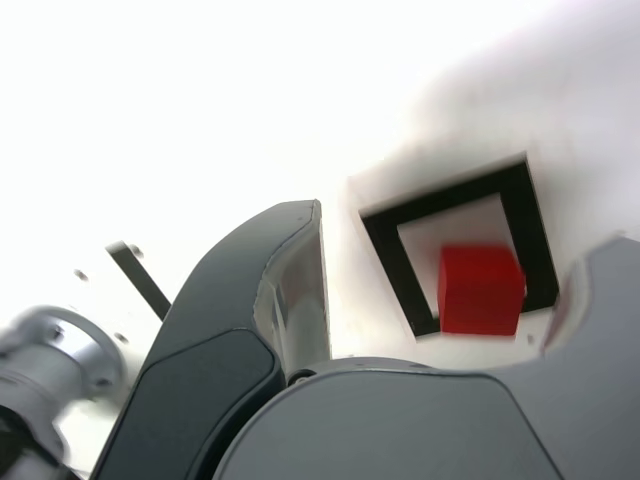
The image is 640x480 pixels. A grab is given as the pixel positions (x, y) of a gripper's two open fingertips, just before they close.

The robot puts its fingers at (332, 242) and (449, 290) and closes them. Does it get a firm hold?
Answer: No

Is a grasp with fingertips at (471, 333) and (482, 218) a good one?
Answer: Yes

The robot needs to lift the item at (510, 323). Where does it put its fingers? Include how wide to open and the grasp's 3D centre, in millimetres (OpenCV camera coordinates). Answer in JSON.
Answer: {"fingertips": [[419, 280], [529, 280]], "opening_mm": 64, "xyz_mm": [96, 25, 239]}

